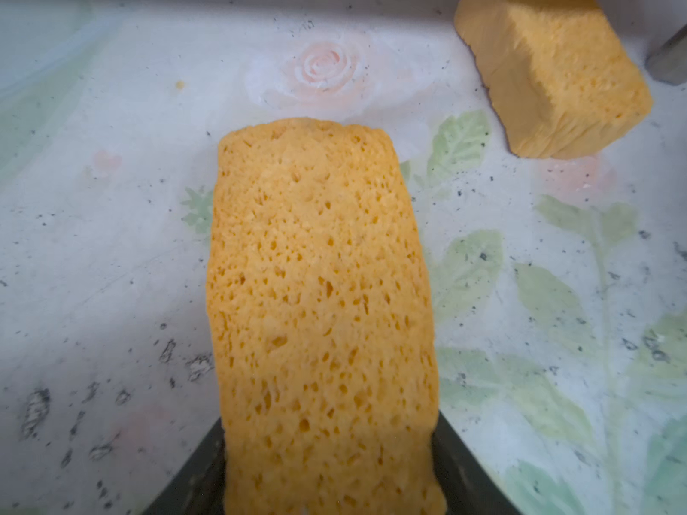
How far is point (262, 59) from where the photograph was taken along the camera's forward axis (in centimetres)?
17.4

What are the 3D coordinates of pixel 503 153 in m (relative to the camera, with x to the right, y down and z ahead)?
(0.089, -0.055, 0.164)

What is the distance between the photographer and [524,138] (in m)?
0.154

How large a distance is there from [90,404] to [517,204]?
221 millimetres

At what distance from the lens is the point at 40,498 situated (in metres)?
0.113

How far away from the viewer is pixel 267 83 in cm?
17.0

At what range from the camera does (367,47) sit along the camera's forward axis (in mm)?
180

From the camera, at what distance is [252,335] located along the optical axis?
0.078 meters

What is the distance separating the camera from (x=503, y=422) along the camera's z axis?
12.9 centimetres

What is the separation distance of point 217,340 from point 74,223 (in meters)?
0.129

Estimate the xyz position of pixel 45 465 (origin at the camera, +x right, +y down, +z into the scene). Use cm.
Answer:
(-12.3, 8.0, 11.6)

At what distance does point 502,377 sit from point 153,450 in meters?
0.153

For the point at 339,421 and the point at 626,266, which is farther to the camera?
the point at 626,266

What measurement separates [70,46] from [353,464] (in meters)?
0.264

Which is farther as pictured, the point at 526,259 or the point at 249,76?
the point at 249,76

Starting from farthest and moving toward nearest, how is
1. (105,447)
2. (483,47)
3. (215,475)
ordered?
(483,47), (105,447), (215,475)

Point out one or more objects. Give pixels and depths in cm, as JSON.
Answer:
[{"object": "orange sponge", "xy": [317, 290], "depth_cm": 8.3}]

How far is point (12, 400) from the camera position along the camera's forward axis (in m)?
0.121
